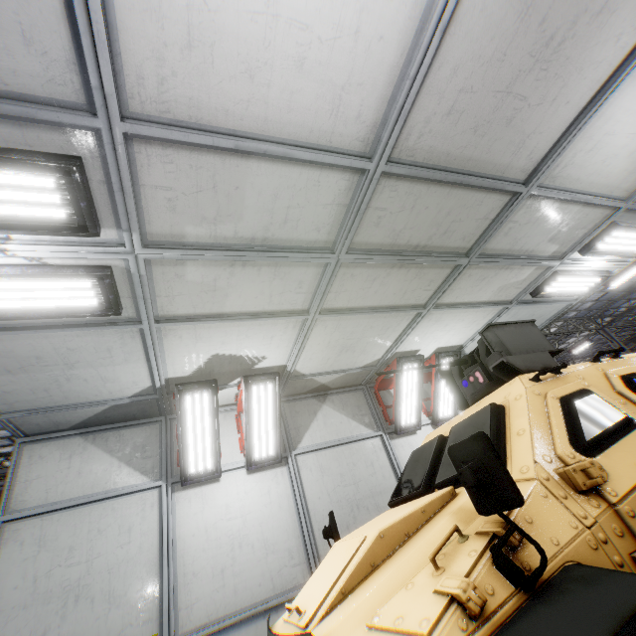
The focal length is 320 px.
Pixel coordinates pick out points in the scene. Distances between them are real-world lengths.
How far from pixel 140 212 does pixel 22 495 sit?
15.1 ft

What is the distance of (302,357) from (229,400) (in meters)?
1.73

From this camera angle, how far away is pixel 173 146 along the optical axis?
2.26 m

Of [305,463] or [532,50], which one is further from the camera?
[305,463]

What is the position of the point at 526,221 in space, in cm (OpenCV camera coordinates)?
(268, -125, 409)

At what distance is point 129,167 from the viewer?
2.29 m

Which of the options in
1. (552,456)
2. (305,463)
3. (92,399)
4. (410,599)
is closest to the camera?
(410,599)

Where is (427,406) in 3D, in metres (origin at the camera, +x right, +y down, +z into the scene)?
(2.49, 2.02, 7.22)

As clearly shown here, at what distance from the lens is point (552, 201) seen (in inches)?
154

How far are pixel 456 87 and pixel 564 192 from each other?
7.60 ft

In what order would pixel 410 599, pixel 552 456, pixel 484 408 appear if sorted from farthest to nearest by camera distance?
pixel 484 408 → pixel 552 456 → pixel 410 599

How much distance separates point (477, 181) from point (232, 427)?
5265 mm

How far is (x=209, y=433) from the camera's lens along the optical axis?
500cm

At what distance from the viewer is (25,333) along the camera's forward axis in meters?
3.17

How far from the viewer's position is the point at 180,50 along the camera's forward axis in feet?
6.14

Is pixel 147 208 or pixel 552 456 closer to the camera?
pixel 552 456

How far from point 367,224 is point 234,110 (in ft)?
5.46

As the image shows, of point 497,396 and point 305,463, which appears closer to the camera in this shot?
point 497,396

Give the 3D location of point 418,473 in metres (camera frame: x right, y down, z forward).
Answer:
(0.80, 1.24, 2.53)

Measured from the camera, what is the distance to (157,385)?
463 centimetres

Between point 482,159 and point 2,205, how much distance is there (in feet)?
13.1

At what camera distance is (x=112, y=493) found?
4.64 meters

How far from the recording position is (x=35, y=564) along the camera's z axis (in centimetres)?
402
